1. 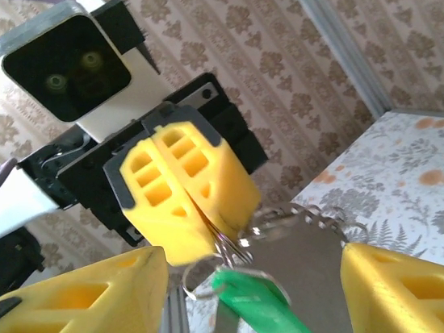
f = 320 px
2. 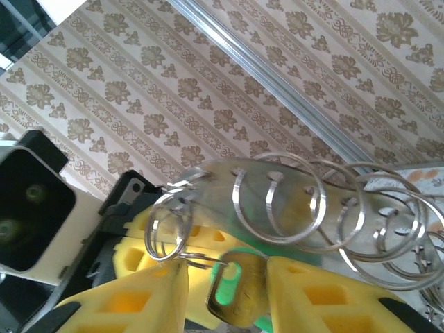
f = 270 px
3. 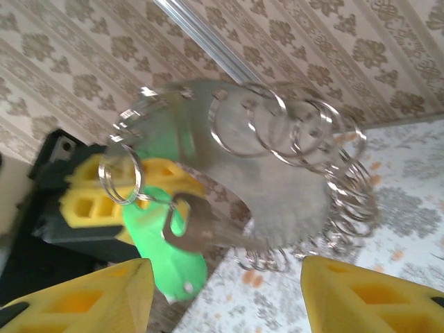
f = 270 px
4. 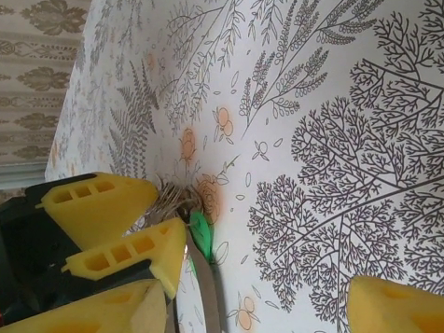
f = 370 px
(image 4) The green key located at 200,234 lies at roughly 216 mm from the camera.
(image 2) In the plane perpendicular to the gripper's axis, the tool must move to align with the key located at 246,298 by 7 mm to the right and 12 mm down.
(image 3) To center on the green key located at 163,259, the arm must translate left.
